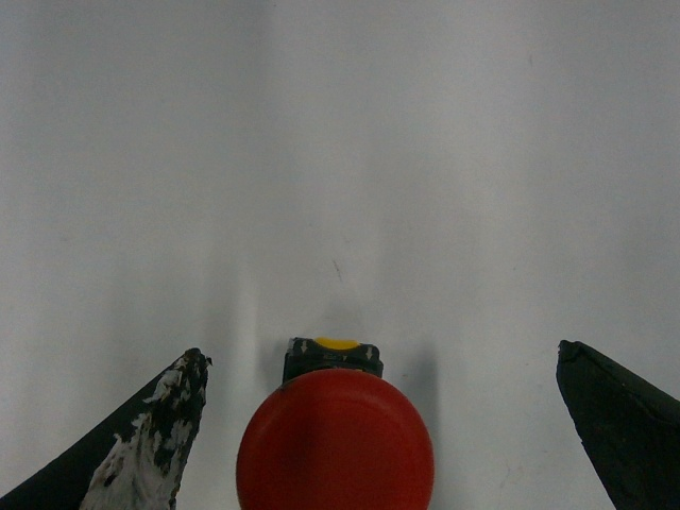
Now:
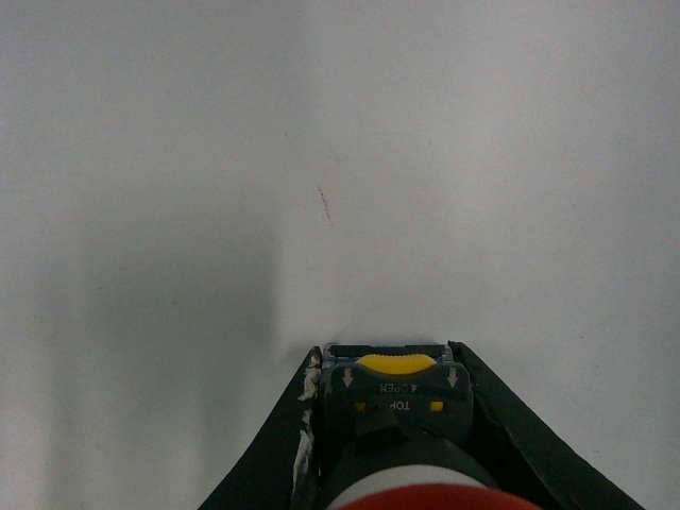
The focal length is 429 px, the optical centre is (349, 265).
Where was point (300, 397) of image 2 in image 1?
on the gripper
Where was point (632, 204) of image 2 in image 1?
[546, 268]
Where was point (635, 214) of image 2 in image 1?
[549, 274]
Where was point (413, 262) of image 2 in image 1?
[393, 314]
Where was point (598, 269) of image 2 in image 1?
[526, 314]
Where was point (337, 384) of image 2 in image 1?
on the gripper
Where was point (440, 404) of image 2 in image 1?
moved
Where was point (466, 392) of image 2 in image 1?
on the gripper
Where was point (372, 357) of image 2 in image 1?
on the gripper
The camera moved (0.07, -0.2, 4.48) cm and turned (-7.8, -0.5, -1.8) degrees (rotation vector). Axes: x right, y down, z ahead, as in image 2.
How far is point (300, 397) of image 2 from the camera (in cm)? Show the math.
In image 1: it moves with the camera, so can't triangulate
Depth by eye ≈ 7.6 cm
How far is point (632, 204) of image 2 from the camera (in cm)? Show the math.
In image 1: (546, 268)
Lens distortion: small
With the camera's turn undone = (546, 268) rotated by (7.8, 0.5, 1.8) degrees = (553, 216)
Shift in x = 553 - 632 = -79 px
Pixels from centre = 553 - 349 = 204 px
Depth = (focal length · move right - pixels from centre · move ahead) / shift = (429 · 0.07 - 204 · 4.48) / (-79) = (30.03 - 913.92) / (-79) = -883.89 / (-79) = 11.2 cm
